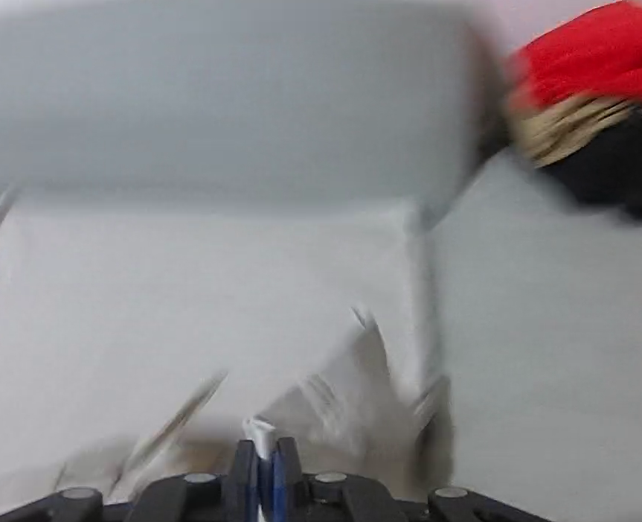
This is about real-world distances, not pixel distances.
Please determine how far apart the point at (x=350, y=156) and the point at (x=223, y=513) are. Around 45.7 centimetres, point to point.
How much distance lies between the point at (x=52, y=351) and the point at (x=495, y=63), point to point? I get 52.6 centimetres.
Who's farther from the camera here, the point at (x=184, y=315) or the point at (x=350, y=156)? Probably the point at (x=350, y=156).
